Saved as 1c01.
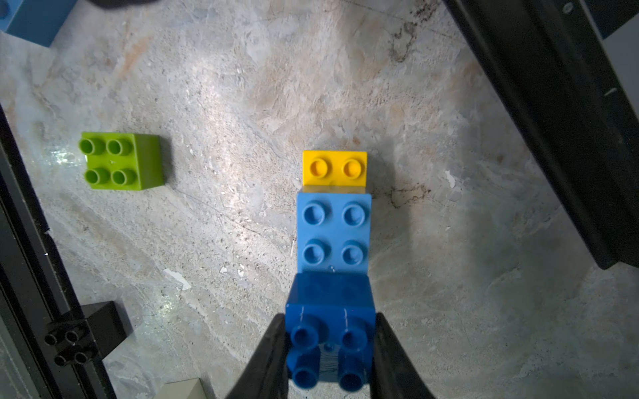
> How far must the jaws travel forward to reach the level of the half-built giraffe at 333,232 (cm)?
1.5
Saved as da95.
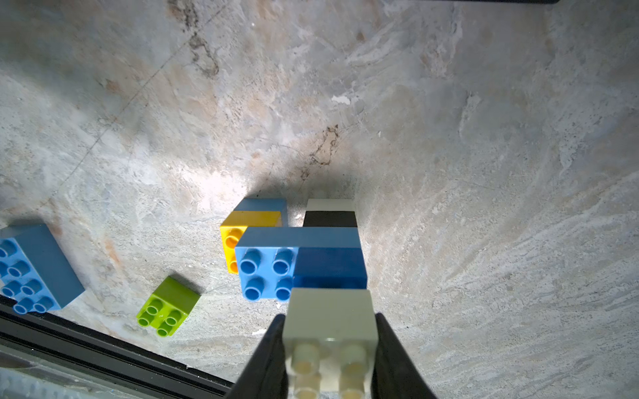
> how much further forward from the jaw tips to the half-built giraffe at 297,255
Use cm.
1.9
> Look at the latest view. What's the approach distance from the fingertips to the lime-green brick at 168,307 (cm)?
6.2
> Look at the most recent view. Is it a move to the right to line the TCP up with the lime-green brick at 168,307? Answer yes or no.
no
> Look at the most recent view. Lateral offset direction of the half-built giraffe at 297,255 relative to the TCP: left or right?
left
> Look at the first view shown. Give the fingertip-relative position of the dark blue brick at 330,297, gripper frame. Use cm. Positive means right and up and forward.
(+0.1, +2.3, -0.6)
